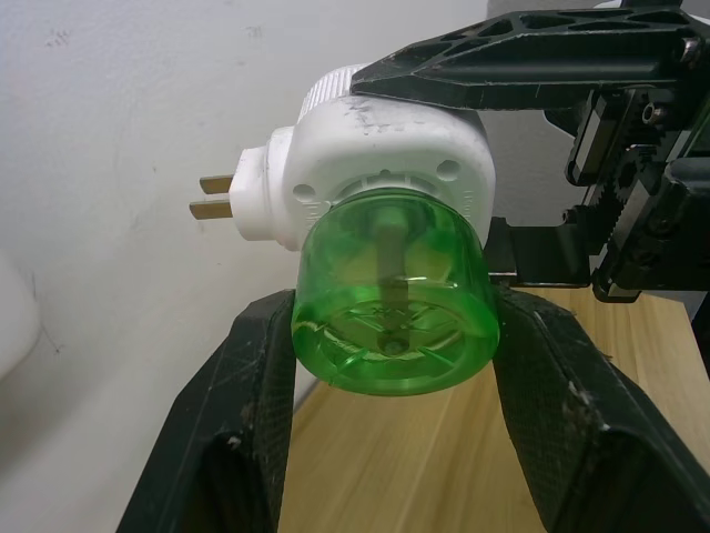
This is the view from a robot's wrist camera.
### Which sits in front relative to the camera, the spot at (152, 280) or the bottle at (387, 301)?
the bottle at (387, 301)

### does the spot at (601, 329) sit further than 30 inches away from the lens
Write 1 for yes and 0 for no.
0

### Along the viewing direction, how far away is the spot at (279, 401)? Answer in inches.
2.9 inches

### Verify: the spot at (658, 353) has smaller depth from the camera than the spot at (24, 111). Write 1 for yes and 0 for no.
0

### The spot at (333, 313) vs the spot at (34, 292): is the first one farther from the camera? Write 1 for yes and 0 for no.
0

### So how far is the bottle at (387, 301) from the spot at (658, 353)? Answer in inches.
18.0 inches

